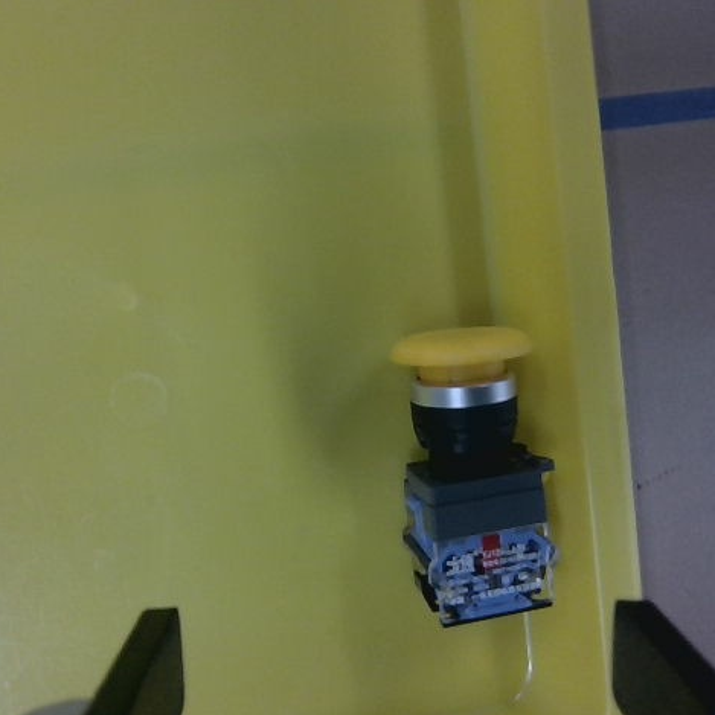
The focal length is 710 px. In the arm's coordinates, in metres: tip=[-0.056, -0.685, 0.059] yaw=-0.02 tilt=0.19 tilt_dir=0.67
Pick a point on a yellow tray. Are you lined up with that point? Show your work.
Yellow tray: pixel (151, 227)
Spot straight below the gripper: (354, 558)
Error right in the picture ≈ -0.057 m
Error up in the picture ≈ 0.097 m
Picture right, in the arm's axes = (cos(yaw), sin(yaw)) = (cos(-0.02), sin(-0.02)) = (1.000, -0.020)
Picture up, in the arm's axes = (-sin(yaw), cos(yaw)) = (0.020, 1.000)
Move = error right × picture right + error up × picture up = -0.057 × (1.000, -0.020) + 0.097 × (0.020, 1.000) = (-0.055, 0.098) m
Goal = tip + move = (-0.056, -0.685) + (-0.055, 0.098) = (-0.111, -0.587) m
Length of the move = √((-0.055)² + 0.098²) = 0.112 m
Lined up (within 0.02 m)? 0.112 ≥ 0.02, so no
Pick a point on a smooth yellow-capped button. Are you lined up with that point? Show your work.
Smooth yellow-capped button: pixel (467, 355)
Spot straight below the gripper: (354, 558)
Error right in the picture ≈ 0.026 m
Error up in the picture ≈ 0.060 m
Picture right, in the arm's axes = (cos(yaw), sin(yaw)) = (cos(-0.02), sin(-0.02)) = (1.000, -0.020)
Picture up, in the arm's axes = (-sin(yaw), cos(yaw)) = (0.020, 1.000)
Move = error right × picture right + error up × picture up = 0.026 × (1.000, -0.020) + 0.060 × (0.020, 1.000) = (0.027, 0.059) m
Goal = tip + move = (-0.056, -0.685) + (0.027, 0.059) = (-0.029, -0.626) m
Length of the move = √(0.027² + 0.059²) = 0.065 m
Lined up (within 0.02 m)? 0.065 ≥ 0.02, so no
